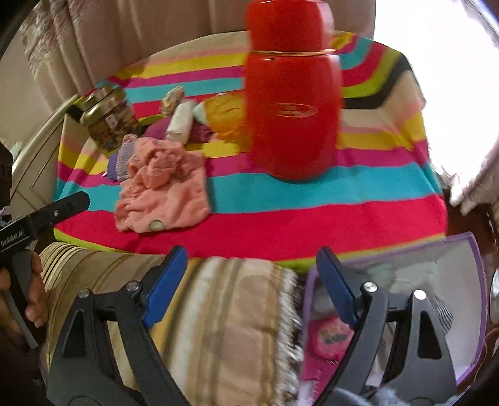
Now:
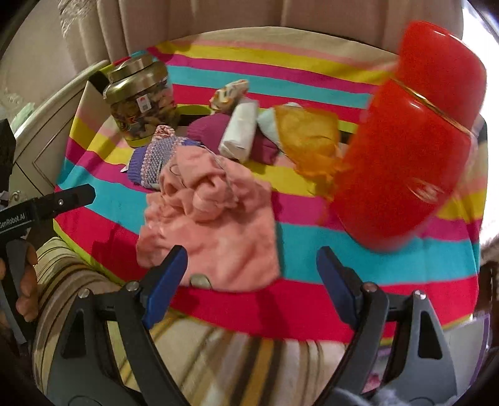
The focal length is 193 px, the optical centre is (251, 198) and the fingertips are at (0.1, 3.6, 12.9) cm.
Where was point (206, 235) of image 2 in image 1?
[160, 195]
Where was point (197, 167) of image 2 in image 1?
[145, 149]
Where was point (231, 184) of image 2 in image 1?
[169, 154]
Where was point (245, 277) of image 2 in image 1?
[184, 214]
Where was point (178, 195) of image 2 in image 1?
[138, 172]
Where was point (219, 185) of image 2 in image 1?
[160, 156]
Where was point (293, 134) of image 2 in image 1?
[215, 114]
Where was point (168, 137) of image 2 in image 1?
[132, 140]
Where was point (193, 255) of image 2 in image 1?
[152, 211]
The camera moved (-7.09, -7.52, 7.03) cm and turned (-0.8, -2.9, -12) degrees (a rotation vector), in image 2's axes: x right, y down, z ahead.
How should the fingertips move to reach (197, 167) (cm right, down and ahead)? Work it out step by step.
In image 1: (145, 149)
Lens distortion: too large to triangulate
Estimated depth ≈ 18.1 cm
Right of the camera ≈ -5.3 cm
Down from the camera ≈ -2.9 cm
Offset = (right, down, depth) - fingertips = (-5.3, -2.9, 18.1) - (0.1, 3.6, 12.9) = (-5.4, -6.5, 5.2) cm
Would closing now pinch that exact spot? no
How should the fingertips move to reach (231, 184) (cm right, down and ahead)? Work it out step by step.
In image 1: (169, 154)
Lens distortion: too large to triangulate
Estimated depth ≈ 19.0 cm
Right of the camera = (x - centre x) · depth / focal length = (231 - 251) · 19.0 / 193 = -2.0 cm
Down from the camera = (y - centre y) · depth / focal length = (184 - 198) · 19.0 / 193 = -1.4 cm
Offset = (right, down, depth) - fingertips = (-2.0, -1.4, 19.0) - (0.1, 3.6, 12.9) = (-2.1, -5.0, 6.1) cm
Would closing now pinch that exact spot? no
